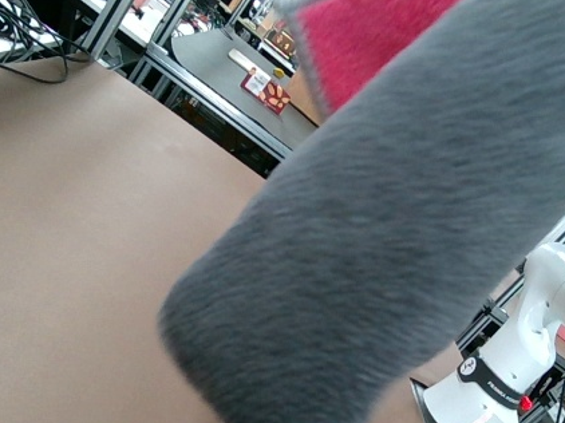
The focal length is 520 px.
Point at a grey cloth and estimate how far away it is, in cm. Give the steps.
Position in the image: (368, 250)
Edge pixels: (348, 103), (527, 250)
Apparent size = √((527 − 348)² + (250 − 103)²) = 232 px
Actual size ≈ 4.5 cm
Depth = focal length × actual size / apparent size = 520 × 4.5 / 232 = 10.1 cm
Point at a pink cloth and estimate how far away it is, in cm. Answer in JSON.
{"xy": [356, 28], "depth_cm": 16.9}
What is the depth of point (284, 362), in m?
0.099
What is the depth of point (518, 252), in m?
0.099
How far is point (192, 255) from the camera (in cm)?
86.2
